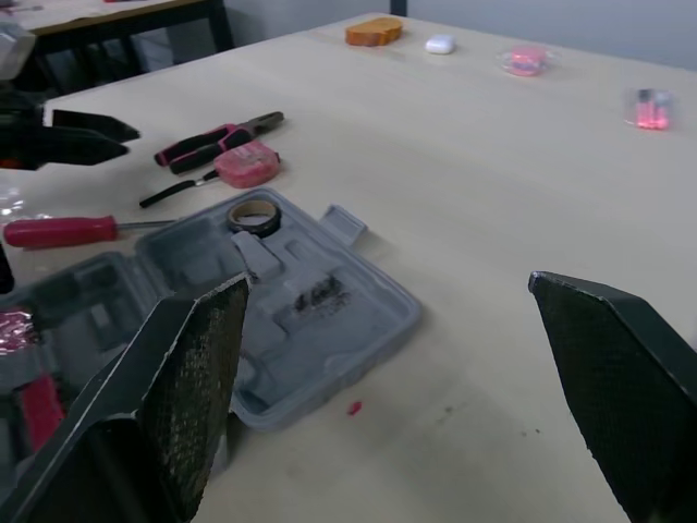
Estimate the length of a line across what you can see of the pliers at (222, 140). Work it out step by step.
Actual size ~ 15.0 cm
Opposite edges: (160, 165), (284, 116)
Size in the image = sqrt((284 - 160)**2 + (165 - 116)**2) = 133 px
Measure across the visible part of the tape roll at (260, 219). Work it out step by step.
Actual size ~ 4.4 cm
Opposite edges: (227, 219), (280, 219)
Size in the image = 280 - 227 = 53 px
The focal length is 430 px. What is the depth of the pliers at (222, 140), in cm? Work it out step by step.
Depth = focal length * actual size / size in the image = 430 * 15.0 / 133 = 48.5 cm
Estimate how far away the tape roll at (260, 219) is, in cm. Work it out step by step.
Depth = focal length * actual size / size in the image = 430 * 4.4 / 53 = 35.7 cm
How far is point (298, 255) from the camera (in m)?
0.304
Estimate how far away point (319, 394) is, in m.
0.218
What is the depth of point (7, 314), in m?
0.269
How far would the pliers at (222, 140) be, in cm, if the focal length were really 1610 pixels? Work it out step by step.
Depth = focal length * actual size / size in the image = 1610 * 15.0 / 133 = 181.6 cm
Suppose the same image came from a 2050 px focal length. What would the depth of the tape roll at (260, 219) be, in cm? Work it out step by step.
Depth = focal length * actual size / size in the image = 2050 * 4.4 / 53 = 170.2 cm
